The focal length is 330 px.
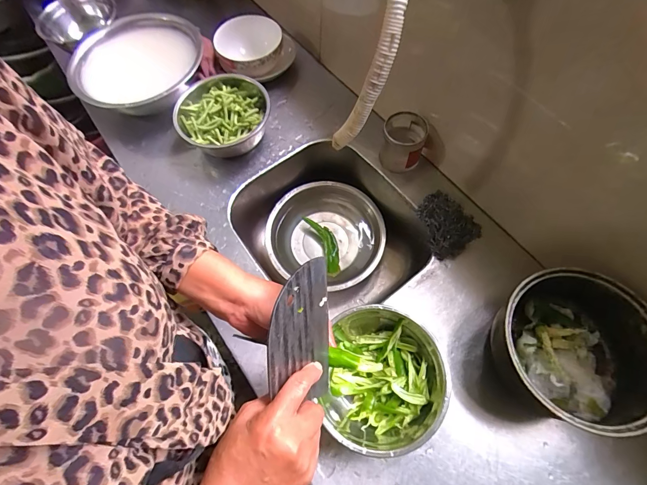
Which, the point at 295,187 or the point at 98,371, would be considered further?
the point at 295,187

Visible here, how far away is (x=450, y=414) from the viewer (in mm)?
508

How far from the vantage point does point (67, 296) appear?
18.6cm

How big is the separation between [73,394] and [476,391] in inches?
21.07

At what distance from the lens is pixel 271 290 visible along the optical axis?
1.222 ft

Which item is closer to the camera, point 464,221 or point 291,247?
point 464,221

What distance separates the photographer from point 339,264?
2.514ft

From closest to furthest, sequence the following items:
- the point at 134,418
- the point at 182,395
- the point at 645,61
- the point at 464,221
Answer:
the point at 134,418 → the point at 182,395 → the point at 464,221 → the point at 645,61

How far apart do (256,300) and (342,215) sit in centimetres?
48.4

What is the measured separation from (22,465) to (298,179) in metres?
0.707

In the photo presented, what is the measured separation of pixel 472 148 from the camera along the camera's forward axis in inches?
41.66

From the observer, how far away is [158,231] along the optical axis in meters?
0.362

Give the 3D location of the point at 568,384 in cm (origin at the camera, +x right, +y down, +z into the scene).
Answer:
(36.3, 21.0, 49.5)

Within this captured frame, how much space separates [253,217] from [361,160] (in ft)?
0.944

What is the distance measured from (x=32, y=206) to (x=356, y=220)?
25.81 inches

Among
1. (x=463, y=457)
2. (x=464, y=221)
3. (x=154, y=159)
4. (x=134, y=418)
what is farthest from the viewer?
(x=154, y=159)

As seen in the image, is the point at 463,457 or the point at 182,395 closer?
the point at 182,395

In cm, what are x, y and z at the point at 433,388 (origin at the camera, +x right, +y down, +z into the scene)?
(16.5, 21.9, 50.0)

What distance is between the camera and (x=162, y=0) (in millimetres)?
1085

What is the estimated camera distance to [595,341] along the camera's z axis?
21.26 inches

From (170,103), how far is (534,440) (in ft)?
3.112

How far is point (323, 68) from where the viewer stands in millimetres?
834

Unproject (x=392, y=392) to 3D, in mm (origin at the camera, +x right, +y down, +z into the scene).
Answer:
(100, 215, 480)
